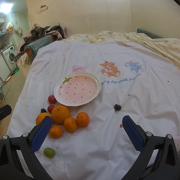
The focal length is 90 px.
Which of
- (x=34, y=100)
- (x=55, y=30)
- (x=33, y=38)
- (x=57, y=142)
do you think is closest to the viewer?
(x=57, y=142)

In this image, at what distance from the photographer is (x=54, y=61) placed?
0.565 m

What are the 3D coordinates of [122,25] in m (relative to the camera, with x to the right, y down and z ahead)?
(0.683, -1.342, 1.312)

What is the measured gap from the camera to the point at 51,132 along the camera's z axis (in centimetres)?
20.9

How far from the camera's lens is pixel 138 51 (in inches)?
24.77

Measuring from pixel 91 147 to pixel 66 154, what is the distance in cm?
6.9

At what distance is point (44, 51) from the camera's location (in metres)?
0.575

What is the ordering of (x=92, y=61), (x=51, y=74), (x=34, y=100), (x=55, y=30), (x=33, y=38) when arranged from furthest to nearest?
(x=55, y=30) > (x=33, y=38) > (x=92, y=61) > (x=51, y=74) > (x=34, y=100)

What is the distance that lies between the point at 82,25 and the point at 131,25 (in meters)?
1.047

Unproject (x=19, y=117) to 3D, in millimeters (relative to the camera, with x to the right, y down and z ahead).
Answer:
(-283, 109, 240)

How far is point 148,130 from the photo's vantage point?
200mm

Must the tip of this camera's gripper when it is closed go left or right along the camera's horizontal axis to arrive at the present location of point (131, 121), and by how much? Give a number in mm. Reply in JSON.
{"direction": "right", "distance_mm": 53}

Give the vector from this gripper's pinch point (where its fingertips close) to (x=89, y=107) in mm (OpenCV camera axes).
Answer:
(-1, 22, 168)

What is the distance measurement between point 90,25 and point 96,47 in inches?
43.19

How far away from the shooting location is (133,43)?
2.547ft

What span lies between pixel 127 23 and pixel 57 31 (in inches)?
56.92

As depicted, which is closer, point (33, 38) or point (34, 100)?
point (34, 100)

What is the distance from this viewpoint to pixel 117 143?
0.627 ft

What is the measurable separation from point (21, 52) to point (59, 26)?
2.644 ft

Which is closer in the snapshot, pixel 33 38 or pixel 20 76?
pixel 33 38

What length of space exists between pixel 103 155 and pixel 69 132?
0.122m

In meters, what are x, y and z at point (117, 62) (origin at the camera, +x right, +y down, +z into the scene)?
(0.172, -0.173, 0.492)

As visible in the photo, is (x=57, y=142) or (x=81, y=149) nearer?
(x=81, y=149)

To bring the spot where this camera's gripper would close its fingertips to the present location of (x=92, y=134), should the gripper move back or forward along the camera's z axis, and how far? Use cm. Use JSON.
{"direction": "forward", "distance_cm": 8.9}

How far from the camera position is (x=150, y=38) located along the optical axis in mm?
715

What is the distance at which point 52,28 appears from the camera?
1.060 metres

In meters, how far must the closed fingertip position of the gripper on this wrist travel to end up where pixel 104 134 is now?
0.127
